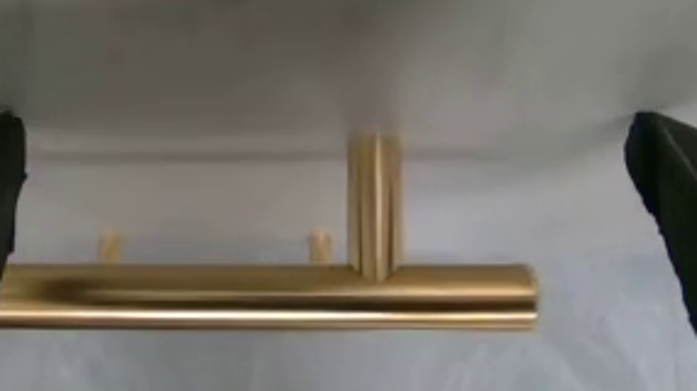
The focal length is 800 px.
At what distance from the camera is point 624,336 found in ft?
1.976

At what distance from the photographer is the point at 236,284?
152 millimetres

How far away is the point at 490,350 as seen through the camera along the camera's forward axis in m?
0.591

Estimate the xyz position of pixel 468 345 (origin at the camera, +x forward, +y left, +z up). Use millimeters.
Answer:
(590, -84, -107)

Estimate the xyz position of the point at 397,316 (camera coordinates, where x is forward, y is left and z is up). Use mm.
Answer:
(157, -9, -23)

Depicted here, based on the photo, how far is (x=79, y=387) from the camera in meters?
0.554

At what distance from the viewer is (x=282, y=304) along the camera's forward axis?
0.505 ft

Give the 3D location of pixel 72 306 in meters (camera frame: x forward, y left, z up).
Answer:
(0.151, 0.054, -0.021)

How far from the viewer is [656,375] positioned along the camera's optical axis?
0.600 meters

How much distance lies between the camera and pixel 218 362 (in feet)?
1.865

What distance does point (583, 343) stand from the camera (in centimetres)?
59.8

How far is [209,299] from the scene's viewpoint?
5.98 inches
